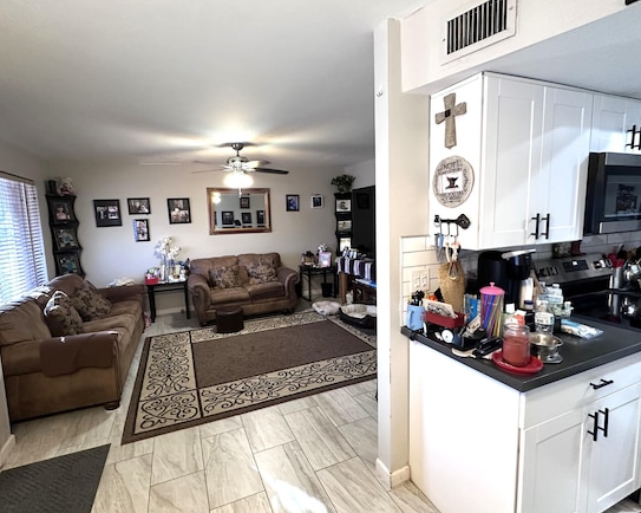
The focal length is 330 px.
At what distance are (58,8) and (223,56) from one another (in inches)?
27.4

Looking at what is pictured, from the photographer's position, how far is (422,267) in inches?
70.0

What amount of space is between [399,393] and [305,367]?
1.68 metres

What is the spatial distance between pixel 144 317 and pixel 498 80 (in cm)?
489

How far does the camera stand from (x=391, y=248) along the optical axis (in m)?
1.69

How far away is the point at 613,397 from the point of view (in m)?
1.44

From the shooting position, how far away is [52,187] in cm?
449

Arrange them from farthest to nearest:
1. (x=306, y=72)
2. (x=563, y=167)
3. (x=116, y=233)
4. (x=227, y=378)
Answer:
(x=116, y=233) > (x=227, y=378) > (x=306, y=72) > (x=563, y=167)

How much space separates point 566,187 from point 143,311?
4.88m

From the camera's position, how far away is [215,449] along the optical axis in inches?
88.6

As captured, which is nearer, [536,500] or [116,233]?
[536,500]

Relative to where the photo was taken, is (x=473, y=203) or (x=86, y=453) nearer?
(x=473, y=203)

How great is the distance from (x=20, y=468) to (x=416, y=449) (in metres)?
2.41

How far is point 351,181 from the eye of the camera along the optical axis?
19.9 feet

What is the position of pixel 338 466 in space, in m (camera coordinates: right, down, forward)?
(0.11, 1.28, 2.05)

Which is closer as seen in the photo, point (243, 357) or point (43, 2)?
point (43, 2)

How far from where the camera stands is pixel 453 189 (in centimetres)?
160

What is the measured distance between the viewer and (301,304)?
224 inches

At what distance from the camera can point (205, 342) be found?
4.10m

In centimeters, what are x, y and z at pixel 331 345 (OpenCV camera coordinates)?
(13, 102, 382)

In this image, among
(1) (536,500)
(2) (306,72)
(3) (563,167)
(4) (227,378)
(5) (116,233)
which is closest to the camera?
(1) (536,500)

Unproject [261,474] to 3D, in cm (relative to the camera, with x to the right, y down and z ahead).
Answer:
(-35, 130, 202)

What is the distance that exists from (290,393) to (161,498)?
1.20 meters
